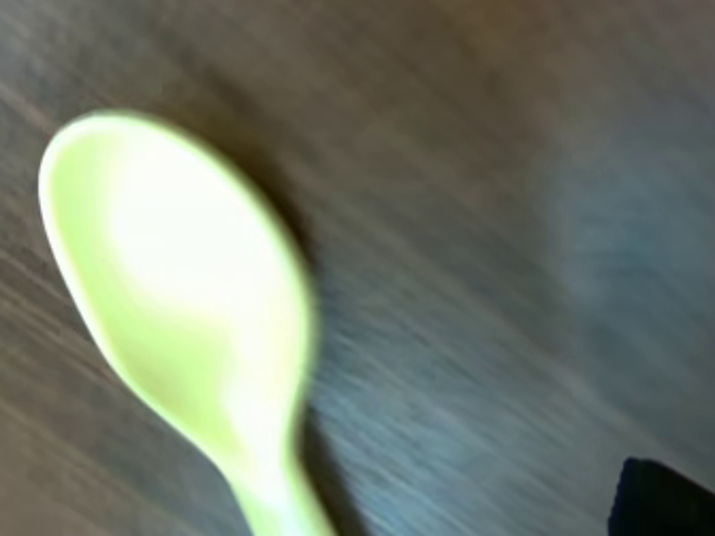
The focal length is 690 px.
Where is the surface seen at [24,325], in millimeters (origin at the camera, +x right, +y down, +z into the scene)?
(-53, 9, 105)

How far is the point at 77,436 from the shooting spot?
0.380ft

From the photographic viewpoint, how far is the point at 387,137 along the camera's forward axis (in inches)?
3.75

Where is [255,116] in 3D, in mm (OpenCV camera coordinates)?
(-14, -21, 92)

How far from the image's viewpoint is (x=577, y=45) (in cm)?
9.1

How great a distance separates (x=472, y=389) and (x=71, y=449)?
6.9cm

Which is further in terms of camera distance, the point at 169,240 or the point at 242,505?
the point at 242,505

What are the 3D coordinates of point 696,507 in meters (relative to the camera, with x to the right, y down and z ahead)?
(0.037, 0.027, 0.082)

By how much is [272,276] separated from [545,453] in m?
0.058

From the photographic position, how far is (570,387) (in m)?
0.115

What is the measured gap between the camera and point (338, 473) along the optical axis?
0.122 m

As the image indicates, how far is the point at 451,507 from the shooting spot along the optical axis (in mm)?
126

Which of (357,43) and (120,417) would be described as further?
(120,417)

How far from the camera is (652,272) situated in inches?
4.21

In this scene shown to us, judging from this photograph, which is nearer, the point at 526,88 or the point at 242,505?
the point at 526,88

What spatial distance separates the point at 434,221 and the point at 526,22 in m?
0.029

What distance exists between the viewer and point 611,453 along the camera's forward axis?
12.2 centimetres

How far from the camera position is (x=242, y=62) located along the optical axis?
89mm

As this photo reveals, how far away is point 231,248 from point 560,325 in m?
0.052

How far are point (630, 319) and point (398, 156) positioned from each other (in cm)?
4.5

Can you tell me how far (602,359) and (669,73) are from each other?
1.76 inches
